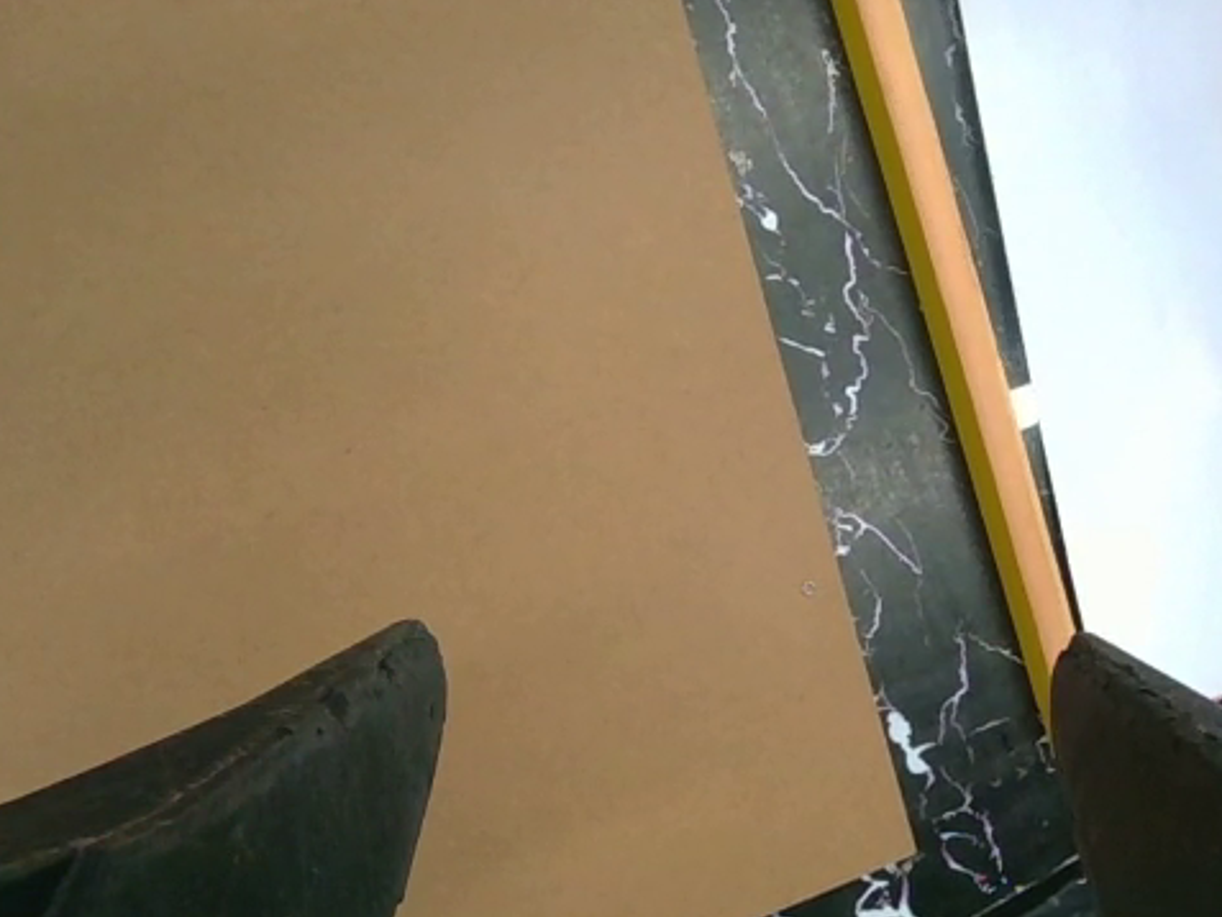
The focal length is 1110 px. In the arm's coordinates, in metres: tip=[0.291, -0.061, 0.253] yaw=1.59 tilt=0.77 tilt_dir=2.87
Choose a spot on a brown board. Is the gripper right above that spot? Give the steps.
Brown board: pixel (234, 341)
Spot straight below the gripper: (563, 470)
Gap right in the image: about -0.099 m
Gap up in the image: about 0.042 m
Image right, in the arm's axes = (cos(yaw), sin(yaw)) = (cos(1.59), sin(1.59)) = (-0.019, 1.000)
Image up, in the arm's axes = (-sin(yaw), cos(yaw)) = (-1.000, -0.019)
Move = gap right * image right + gap up * image up = -0.099 * (-0.019, 1.000) + 0.042 * (-1.000, -0.019) = (-0.040, -0.100) m
New position = tip + move = (0.291, -0.061) + (-0.040, -0.100) = (0.251, -0.161) m
Distance to move = sqrt((-0.040)^2 + (-0.100)^2) = 0.108 m
Lined up (within 0.02 m)? 0.108 >= 0.02, so no
